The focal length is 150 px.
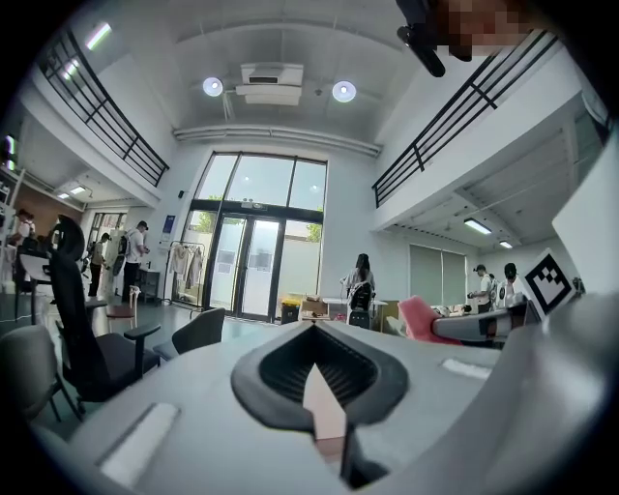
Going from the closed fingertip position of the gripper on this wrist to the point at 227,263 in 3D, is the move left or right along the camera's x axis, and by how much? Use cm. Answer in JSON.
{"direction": "left", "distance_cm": 184.9}

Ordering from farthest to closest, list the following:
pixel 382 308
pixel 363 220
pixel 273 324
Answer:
pixel 363 220, pixel 273 324, pixel 382 308

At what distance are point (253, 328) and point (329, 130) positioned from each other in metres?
5.250

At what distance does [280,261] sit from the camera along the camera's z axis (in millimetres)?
3140

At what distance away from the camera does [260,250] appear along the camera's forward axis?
123.45 inches

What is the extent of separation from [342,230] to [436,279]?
3.219 m

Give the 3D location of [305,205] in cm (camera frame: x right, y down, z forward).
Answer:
(-14.7, -108.3, 346.3)

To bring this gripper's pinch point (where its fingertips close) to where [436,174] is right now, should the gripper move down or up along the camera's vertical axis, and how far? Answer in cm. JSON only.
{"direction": "up", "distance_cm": 112.4}

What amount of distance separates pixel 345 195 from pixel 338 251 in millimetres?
1409

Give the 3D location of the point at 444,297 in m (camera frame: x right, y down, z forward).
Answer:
(4.028, 1.435, 3.417)

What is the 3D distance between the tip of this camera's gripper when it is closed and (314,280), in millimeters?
3129

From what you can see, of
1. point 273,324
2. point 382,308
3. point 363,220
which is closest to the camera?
point 382,308

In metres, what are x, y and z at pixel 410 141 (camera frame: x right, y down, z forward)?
(1.976, -2.164, 2.188)

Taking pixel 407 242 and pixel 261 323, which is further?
pixel 407 242

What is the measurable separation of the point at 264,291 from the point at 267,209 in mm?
1865

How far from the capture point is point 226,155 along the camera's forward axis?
11.419 feet

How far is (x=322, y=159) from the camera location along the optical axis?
12.118 ft

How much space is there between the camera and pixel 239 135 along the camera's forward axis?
316.1cm

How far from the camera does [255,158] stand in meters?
3.565

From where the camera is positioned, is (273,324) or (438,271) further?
(438,271)

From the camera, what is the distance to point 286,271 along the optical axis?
3.135 meters

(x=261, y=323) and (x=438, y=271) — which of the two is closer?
(x=261, y=323)

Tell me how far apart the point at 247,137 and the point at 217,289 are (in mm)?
3983

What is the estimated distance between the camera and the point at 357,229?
10.667ft

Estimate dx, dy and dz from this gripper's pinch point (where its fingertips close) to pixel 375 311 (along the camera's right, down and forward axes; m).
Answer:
(1.262, 1.167, 2.520)

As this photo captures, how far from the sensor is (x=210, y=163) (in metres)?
3.345

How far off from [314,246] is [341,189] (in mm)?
1564
